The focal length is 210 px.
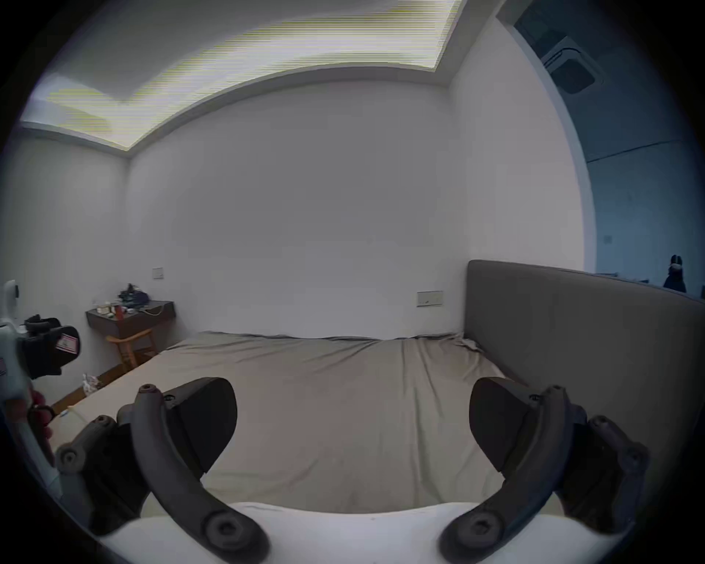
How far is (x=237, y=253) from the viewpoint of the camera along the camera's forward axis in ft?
4.137

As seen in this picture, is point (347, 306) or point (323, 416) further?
point (347, 306)

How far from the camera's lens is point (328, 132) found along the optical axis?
3.696 feet

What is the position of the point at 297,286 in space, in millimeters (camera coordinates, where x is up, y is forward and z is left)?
(-25, 1282, 344)

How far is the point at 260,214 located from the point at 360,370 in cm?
110.3

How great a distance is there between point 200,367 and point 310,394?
25.44 inches

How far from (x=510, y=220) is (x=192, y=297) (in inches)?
83.86

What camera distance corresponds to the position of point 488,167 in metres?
0.891

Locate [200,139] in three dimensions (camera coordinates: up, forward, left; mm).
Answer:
(1159, 1123, 1230)

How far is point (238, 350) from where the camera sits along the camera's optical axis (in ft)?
3.614

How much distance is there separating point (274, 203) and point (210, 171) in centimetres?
64.2

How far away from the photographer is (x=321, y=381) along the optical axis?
85.0 cm

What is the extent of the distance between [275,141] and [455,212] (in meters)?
1.281

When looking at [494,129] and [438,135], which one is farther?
[438,135]

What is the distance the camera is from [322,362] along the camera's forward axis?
1021mm

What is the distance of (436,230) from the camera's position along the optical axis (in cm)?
120.4

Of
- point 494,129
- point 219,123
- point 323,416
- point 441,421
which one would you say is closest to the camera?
point 441,421

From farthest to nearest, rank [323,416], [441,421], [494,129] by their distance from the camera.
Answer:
[494,129]
[323,416]
[441,421]

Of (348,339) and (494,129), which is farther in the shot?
(348,339)

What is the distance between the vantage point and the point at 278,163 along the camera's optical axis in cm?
116.4

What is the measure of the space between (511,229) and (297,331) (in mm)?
1376

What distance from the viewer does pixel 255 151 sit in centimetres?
115.0

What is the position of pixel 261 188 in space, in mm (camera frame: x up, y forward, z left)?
(615, 1191, 591)
